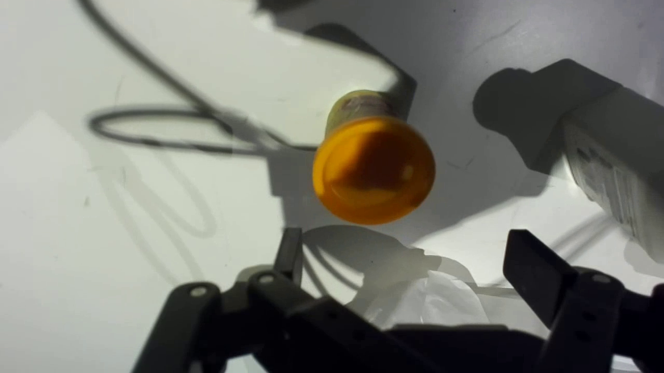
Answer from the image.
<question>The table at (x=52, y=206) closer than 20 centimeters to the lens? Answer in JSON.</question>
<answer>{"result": false}</answer>
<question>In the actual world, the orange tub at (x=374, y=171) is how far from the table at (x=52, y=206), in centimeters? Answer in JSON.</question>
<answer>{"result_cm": 21.3}</answer>
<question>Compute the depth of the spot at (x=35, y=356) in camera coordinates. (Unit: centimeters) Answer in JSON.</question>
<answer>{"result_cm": 33.0}</answer>
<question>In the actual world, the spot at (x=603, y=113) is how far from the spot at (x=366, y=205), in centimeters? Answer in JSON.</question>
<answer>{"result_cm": 12.9}</answer>
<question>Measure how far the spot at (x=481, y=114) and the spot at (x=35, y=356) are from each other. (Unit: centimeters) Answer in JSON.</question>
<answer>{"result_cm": 40.6}</answer>
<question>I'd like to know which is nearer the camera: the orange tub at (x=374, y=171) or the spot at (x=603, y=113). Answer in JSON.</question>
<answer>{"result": "orange tub at (x=374, y=171)"}</answer>
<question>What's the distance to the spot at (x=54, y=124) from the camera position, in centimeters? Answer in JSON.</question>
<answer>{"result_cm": 20.8}</answer>
